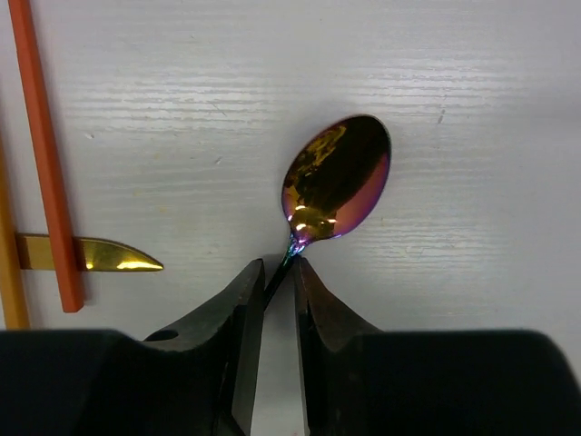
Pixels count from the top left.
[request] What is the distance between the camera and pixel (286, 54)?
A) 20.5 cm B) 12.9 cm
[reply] B) 12.9 cm
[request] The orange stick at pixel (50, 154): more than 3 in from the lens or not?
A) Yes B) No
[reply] A) Yes
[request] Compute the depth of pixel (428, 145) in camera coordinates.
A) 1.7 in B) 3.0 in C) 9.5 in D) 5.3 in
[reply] D) 5.3 in
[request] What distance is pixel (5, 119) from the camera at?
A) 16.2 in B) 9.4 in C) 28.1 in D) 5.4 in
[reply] D) 5.4 in
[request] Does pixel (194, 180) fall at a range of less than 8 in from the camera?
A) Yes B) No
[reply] A) Yes
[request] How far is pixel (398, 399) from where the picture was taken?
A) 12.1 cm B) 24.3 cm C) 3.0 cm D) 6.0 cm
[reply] C) 3.0 cm
